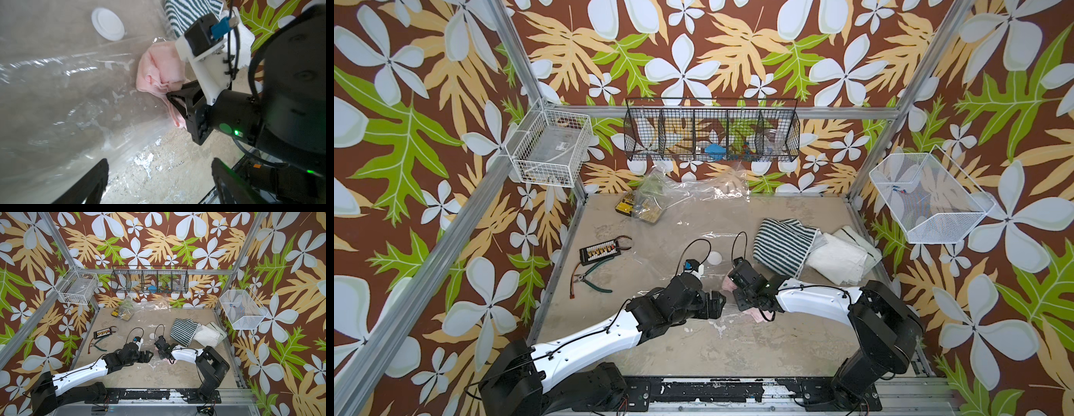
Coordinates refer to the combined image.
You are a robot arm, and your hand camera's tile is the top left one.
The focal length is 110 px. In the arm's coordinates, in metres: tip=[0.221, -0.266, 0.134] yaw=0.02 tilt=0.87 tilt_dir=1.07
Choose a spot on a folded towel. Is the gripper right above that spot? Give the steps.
Folded towel: at (158, 70)
Going straight down, the gripper lands at: (125, 148)
Offset right in the picture ≈ 0.038 m
Offset up in the picture ≈ 0.126 m
Picture right, in the arm's axes = (cos(yaw), sin(yaw)) = (cos(0.02), sin(0.02)) = (1.000, 0.020)
Picture up, in the arm's axes = (-sin(yaw), cos(yaw)) = (-0.020, 1.000)
Move = offset right × picture right + offset up × picture up = 0.038 × (1.000, 0.020) + 0.126 × (-0.020, 1.000) = (0.035, 0.127) m
Target = tip + move = (0.221, -0.266) + (0.035, 0.127) = (0.256, -0.139) m
Length of the move = √(0.035² + 0.127²) = 0.132 m
Lined up (within 0.02 m)? 0.132 ≥ 0.02, so no
